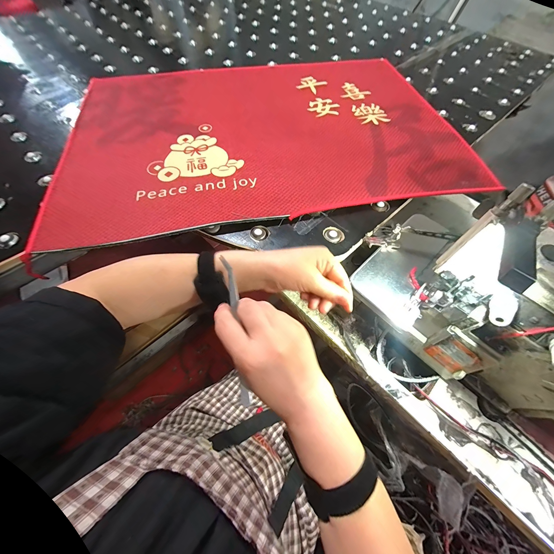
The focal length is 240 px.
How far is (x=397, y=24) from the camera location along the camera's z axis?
3.142 ft

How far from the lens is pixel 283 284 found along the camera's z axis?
0.913ft

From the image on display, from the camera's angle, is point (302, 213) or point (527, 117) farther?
point (527, 117)

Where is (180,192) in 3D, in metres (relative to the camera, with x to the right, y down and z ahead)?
(-0.186, -0.163, 0.454)

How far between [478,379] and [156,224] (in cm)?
59.8

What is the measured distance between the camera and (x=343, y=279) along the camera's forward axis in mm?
295

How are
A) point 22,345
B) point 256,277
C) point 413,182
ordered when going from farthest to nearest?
point 413,182 → point 256,277 → point 22,345

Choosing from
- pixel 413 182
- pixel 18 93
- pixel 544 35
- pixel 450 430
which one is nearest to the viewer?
pixel 450 430

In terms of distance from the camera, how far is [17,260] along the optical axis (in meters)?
0.382

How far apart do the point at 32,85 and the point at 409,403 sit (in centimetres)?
125.5

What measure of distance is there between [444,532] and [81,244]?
951 mm

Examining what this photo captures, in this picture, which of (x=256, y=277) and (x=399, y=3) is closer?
(x=256, y=277)

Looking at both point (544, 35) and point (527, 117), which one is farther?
point (527, 117)

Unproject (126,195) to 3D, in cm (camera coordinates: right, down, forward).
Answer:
(-28.8, -15.7, 45.1)

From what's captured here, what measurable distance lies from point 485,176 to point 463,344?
381mm

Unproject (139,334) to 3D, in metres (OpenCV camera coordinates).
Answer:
(-0.520, 0.217, 0.890)

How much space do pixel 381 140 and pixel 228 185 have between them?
37.1 centimetres

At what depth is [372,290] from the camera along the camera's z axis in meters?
0.376

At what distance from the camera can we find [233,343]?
204 mm

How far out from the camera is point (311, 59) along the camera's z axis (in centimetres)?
80.6

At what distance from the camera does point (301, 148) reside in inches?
20.66

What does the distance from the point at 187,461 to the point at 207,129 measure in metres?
0.626

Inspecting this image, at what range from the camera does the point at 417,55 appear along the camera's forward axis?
0.821 metres
